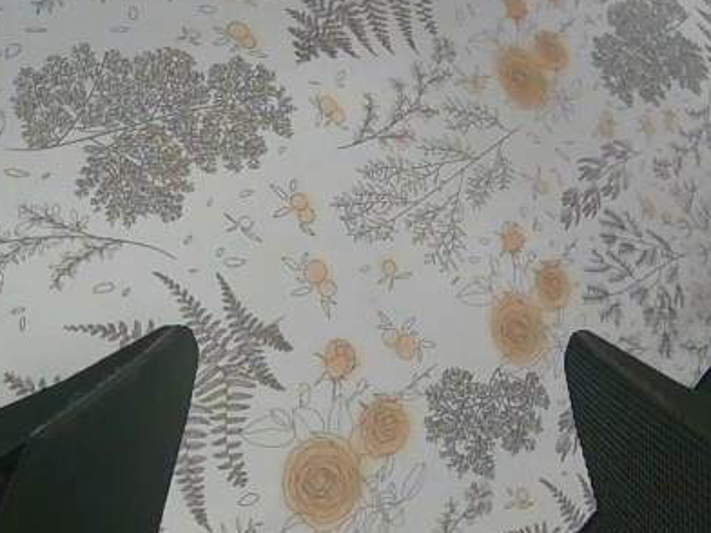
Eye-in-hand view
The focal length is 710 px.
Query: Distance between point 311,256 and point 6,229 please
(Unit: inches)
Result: approx. 5.3 inches
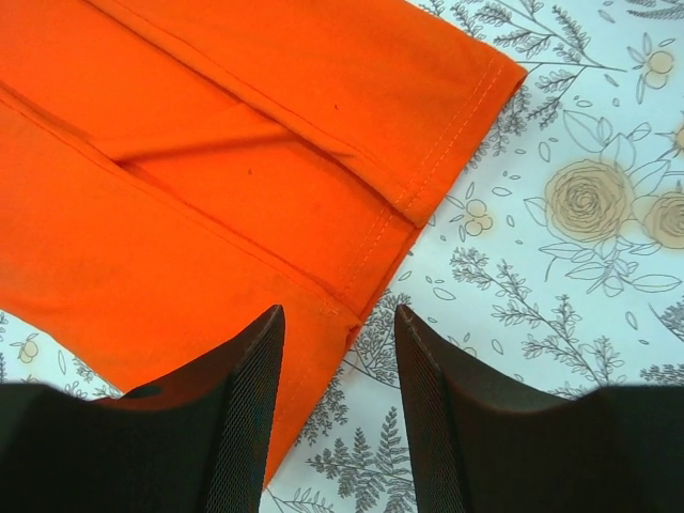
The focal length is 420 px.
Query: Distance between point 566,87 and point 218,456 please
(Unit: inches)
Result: approx. 8.5 inches
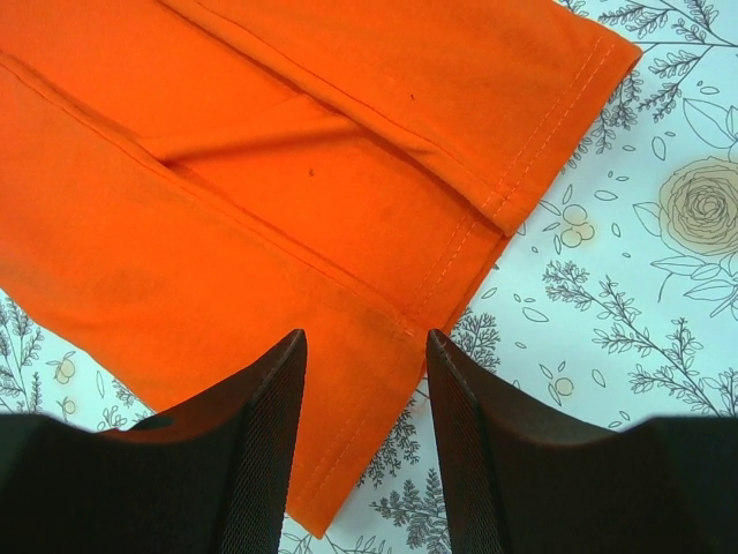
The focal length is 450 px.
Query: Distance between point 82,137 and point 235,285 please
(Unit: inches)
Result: approx. 4.4 inches
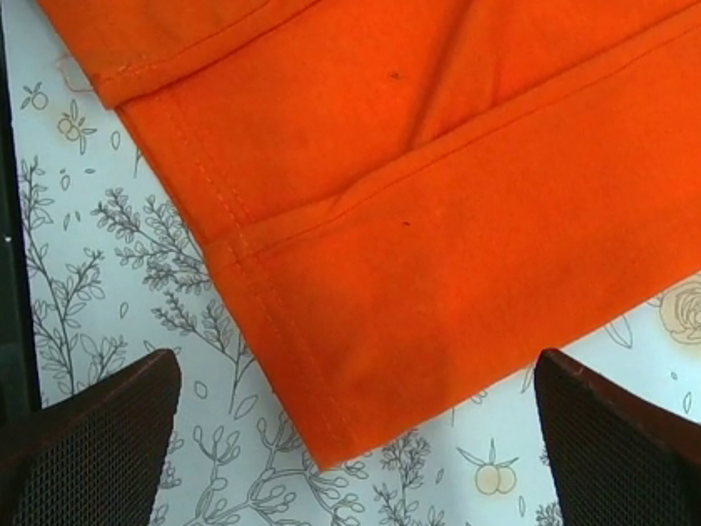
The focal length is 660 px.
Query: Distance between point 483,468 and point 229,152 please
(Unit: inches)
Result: approx. 5.8 inches
